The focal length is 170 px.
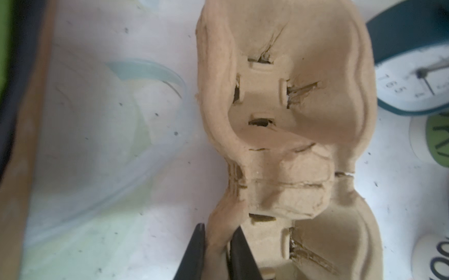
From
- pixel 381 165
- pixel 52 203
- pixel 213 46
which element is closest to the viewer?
pixel 213 46

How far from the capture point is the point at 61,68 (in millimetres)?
111

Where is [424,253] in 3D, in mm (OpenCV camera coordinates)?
(220, 117, 203)

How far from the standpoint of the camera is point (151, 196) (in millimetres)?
124

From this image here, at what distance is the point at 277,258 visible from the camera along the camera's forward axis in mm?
126

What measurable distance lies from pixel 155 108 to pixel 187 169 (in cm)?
5.0

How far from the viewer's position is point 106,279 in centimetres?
11.5

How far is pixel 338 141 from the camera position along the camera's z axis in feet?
0.34

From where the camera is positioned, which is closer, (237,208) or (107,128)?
(237,208)

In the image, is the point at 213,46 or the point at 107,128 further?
the point at 107,128

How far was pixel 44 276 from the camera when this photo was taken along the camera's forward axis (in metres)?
0.10

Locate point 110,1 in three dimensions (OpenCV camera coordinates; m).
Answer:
(-0.083, -0.095, 0.121)

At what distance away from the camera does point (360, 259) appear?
0.326 feet

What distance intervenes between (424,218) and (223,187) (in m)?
0.24

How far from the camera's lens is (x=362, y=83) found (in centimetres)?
10.3

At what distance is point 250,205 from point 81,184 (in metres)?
0.11

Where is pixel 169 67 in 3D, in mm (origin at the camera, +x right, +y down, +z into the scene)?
(-43, -53, 131)

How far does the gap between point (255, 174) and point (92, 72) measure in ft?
0.41

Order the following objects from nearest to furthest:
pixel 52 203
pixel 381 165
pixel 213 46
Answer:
pixel 213 46
pixel 52 203
pixel 381 165

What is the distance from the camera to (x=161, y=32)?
0.13m

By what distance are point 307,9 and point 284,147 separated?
0.08 meters

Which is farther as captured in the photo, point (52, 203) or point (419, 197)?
point (419, 197)
